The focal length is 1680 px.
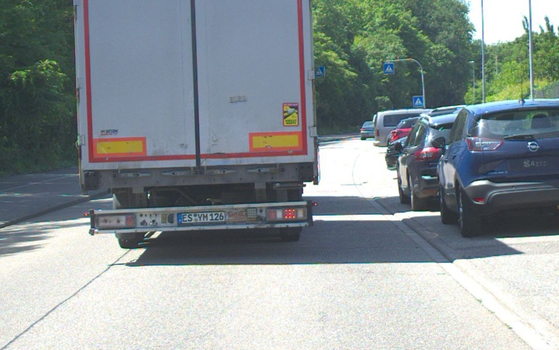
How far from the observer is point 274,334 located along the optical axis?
1191 centimetres

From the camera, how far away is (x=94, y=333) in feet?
39.7

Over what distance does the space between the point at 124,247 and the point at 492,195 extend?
14.7 ft

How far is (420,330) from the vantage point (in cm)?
1186

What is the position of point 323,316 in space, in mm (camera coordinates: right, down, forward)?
(333, 1066, 12780)

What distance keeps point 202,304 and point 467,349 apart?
133 inches

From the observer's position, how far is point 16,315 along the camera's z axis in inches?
535

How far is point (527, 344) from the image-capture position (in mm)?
11128

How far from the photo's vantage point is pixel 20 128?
57.5m

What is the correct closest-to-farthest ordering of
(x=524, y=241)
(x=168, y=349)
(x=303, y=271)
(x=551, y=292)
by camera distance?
(x=168, y=349), (x=551, y=292), (x=303, y=271), (x=524, y=241)

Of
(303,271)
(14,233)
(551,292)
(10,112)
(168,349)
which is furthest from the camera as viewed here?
(10,112)

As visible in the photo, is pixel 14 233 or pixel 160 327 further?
pixel 14 233

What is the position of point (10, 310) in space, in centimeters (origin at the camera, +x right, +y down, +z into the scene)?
(-225, 112, 1411)

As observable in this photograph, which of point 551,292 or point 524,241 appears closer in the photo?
point 551,292

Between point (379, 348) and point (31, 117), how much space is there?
4930cm

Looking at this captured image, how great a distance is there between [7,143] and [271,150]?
37565 mm

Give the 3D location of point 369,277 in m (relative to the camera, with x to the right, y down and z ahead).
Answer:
(0.85, 0.96, 15.83)

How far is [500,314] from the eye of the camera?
12.8 metres

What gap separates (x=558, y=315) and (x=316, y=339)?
197 cm

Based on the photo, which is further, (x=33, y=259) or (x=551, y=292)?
(x=33, y=259)

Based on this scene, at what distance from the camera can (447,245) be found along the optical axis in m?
19.4

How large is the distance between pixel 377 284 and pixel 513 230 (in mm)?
5682

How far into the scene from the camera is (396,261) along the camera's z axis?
1728 centimetres
